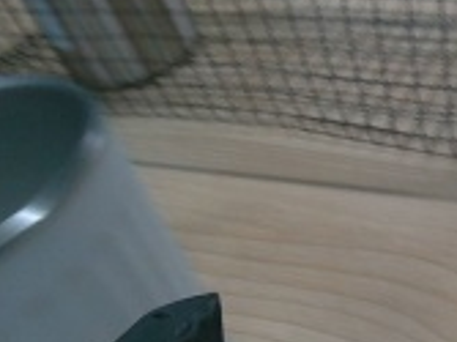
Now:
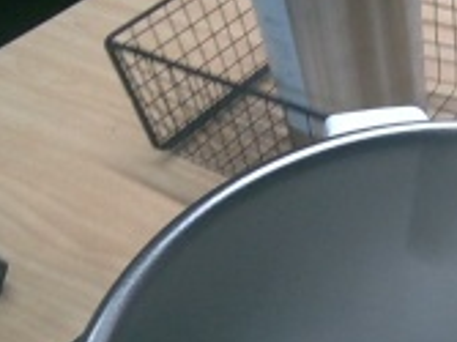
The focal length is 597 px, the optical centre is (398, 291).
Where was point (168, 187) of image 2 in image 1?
out of view
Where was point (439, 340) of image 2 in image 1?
out of view
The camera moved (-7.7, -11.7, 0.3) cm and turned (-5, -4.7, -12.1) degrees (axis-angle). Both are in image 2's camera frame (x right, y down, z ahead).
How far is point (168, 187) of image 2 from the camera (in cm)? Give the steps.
Same point in image 1: out of view, so can't triangulate
Depth ≈ 36.7 cm
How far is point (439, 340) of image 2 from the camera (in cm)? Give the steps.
Same point in image 1: out of view, so can't triangulate
Depth ≈ 10.9 cm
